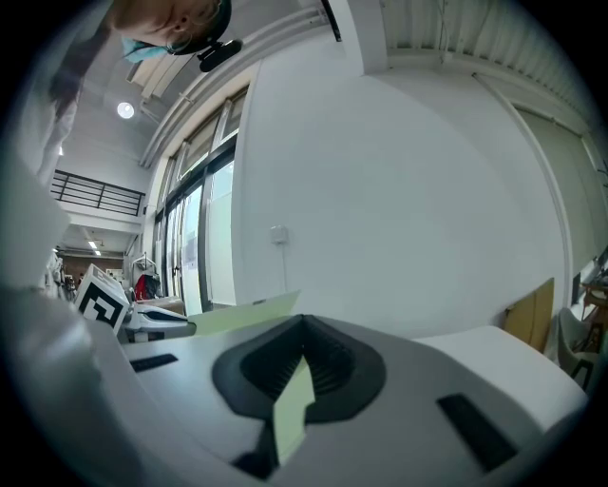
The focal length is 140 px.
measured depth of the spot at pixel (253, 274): 0.807 m
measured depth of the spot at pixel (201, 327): 0.201 m
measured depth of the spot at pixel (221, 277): 1.400 m
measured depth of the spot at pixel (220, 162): 1.658 m
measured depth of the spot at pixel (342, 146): 0.672 m
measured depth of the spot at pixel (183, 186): 1.939 m
